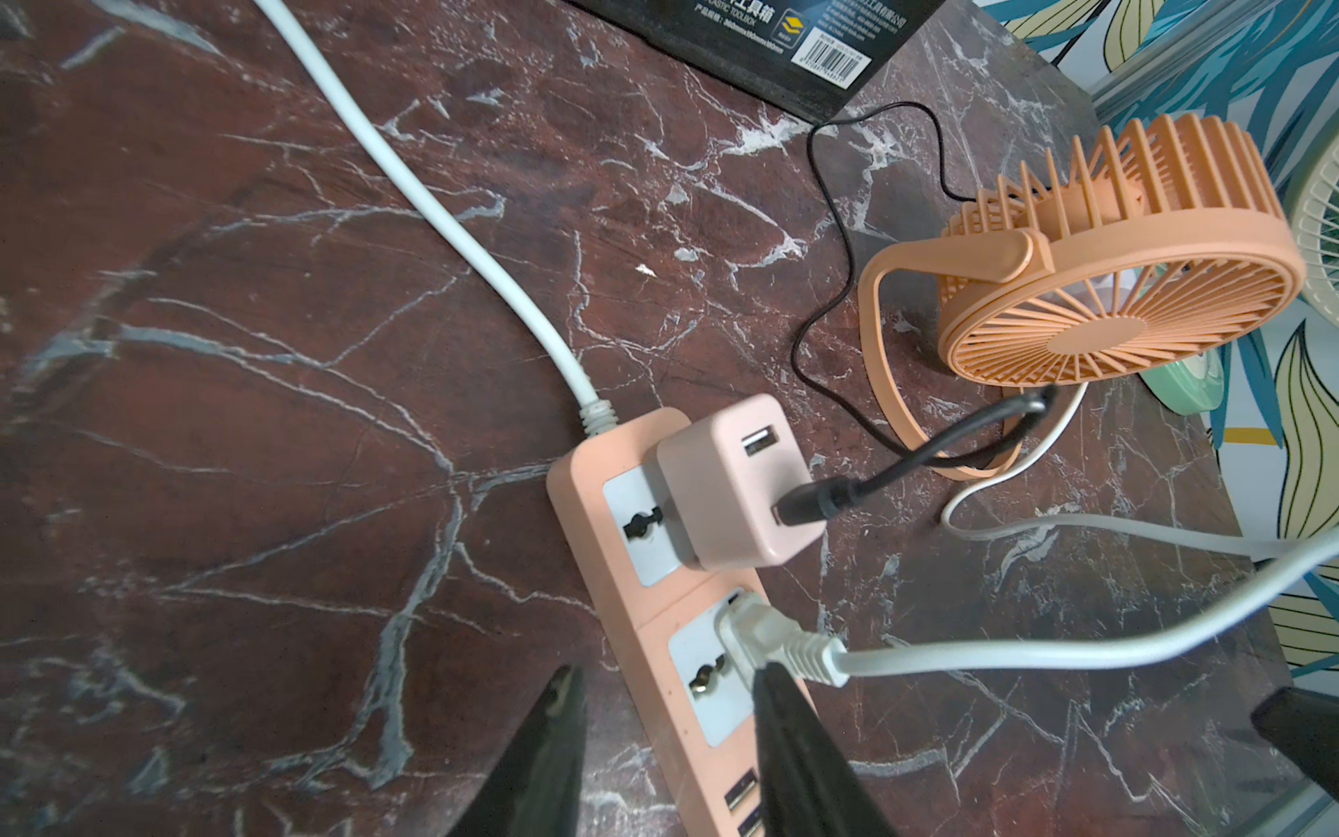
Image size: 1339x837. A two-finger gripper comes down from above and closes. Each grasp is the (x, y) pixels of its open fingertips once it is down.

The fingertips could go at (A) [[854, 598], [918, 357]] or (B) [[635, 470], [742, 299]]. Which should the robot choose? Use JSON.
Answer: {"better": "A", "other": "slips"}

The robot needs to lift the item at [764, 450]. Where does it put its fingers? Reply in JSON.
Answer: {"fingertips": [[674, 340], [803, 646]]}

